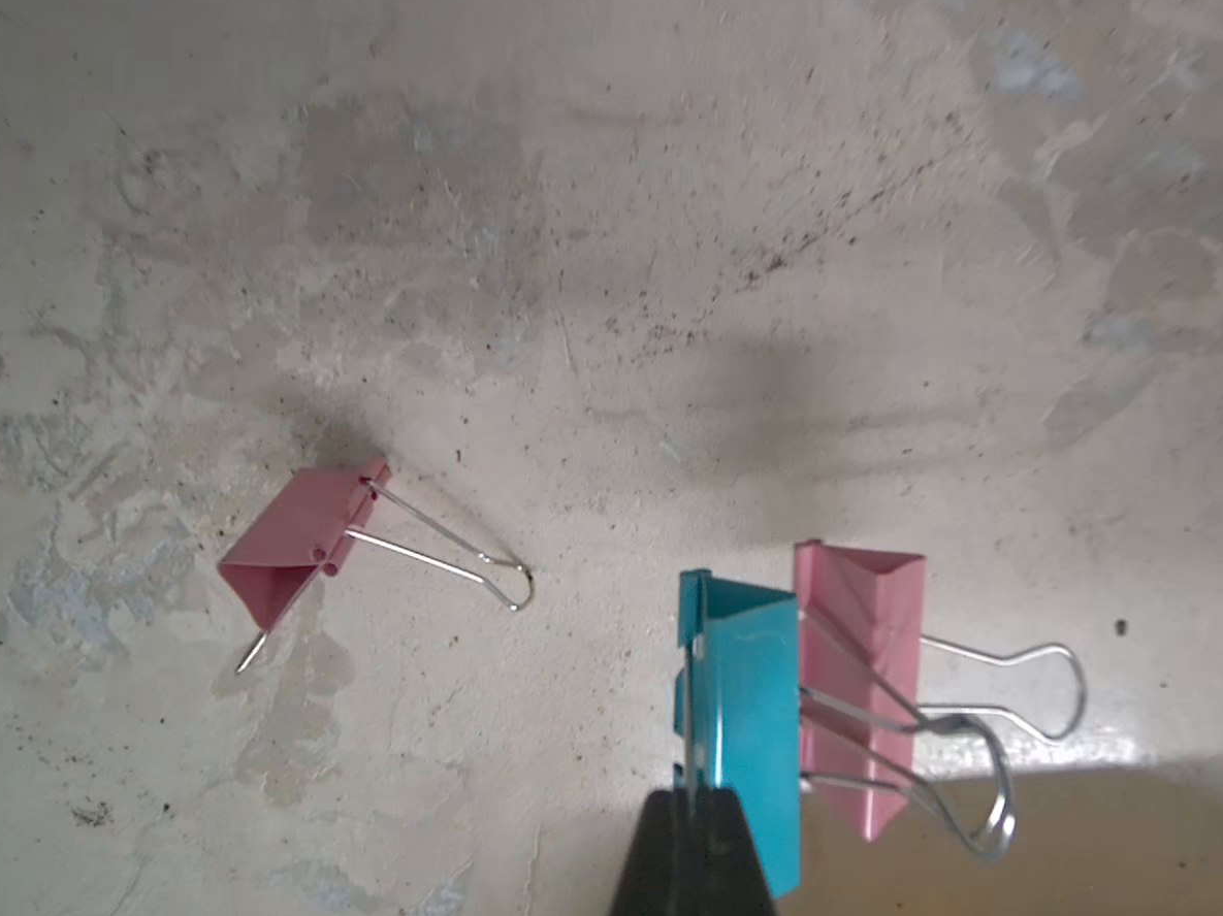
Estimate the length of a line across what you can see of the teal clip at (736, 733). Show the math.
Real size ~ 2.0 cm
Edge pixels: (682, 734), (799, 733)
Size in pixels = sqrt((799 - 682)**2 + (734 - 733)**2) = 117 px
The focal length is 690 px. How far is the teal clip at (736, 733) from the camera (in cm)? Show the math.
Depth = focal length * real size / size in pixels = 690 * 2.0 / 117 = 11.8 cm
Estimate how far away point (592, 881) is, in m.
0.21
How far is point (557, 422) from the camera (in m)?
0.20
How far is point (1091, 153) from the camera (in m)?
0.18
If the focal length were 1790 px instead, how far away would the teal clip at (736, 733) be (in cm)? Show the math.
Depth = focal length * real size / size in pixels = 1790 * 2.0 / 117 = 30.6 cm
